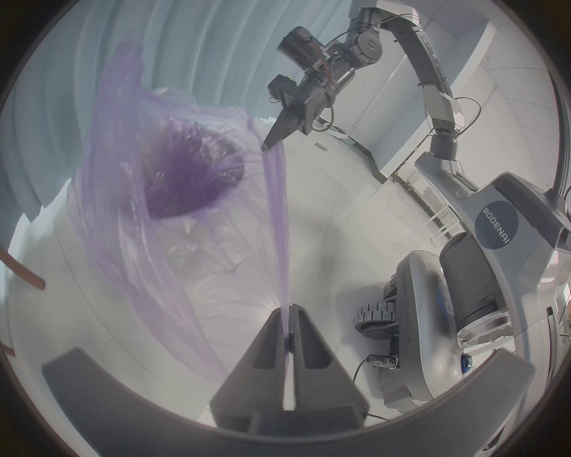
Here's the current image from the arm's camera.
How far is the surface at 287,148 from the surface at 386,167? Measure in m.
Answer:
1.154m
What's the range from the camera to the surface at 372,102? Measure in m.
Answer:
1.649m
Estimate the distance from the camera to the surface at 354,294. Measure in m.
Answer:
0.433m
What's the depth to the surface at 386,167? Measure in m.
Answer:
1.367m
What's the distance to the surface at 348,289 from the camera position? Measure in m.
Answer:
0.436m
